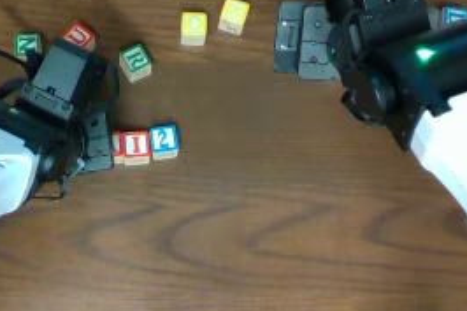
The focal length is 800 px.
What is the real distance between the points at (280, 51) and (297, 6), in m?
0.045
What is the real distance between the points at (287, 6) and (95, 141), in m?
0.236
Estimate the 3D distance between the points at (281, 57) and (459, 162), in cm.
26.1
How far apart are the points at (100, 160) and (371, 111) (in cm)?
33.7
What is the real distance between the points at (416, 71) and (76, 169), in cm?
39.4
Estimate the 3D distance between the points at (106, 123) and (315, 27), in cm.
23.5
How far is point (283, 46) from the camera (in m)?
0.723
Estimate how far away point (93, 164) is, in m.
0.812
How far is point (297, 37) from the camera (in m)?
0.719
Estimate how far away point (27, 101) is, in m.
0.697
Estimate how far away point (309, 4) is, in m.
0.697
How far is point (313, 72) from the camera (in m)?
0.705
